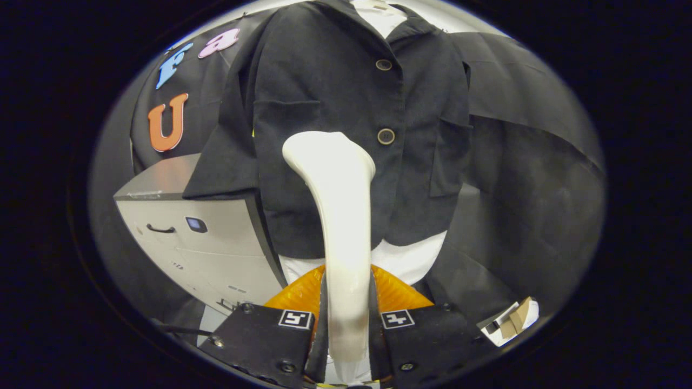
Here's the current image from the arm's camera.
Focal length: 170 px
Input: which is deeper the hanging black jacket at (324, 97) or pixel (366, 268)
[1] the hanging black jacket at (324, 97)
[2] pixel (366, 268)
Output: [1] the hanging black jacket at (324, 97)
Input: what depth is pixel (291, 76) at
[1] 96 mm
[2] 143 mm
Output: [2] 143 mm
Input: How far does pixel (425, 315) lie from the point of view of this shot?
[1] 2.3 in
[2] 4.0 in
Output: [1] 2.3 in
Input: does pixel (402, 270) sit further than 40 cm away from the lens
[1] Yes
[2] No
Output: [2] No
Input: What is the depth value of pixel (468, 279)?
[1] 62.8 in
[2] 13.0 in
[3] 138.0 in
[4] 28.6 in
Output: [4] 28.6 in
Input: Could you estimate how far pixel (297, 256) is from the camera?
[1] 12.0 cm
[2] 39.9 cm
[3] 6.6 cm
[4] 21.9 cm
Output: [4] 21.9 cm
